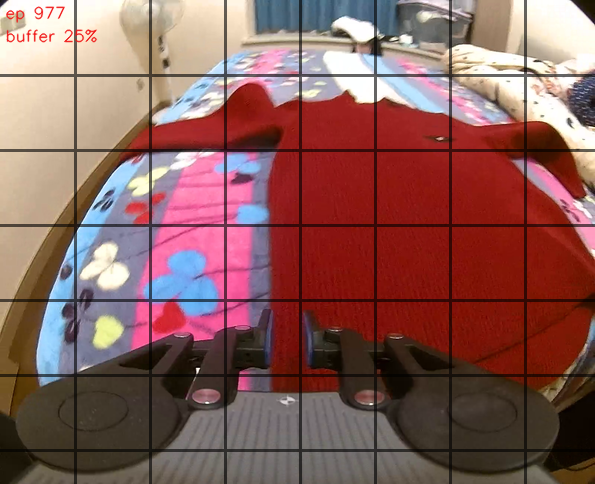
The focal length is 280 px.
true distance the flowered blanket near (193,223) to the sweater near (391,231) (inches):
8.6
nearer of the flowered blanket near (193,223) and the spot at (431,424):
spot at (431,424)
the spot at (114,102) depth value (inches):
51.5
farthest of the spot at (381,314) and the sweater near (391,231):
sweater near (391,231)
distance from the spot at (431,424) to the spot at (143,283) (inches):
10.5
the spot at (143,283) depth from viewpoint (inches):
9.7
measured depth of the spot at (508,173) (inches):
15.0
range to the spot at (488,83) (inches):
32.7
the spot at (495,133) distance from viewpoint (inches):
18.1
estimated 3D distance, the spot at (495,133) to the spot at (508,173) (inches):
6.1
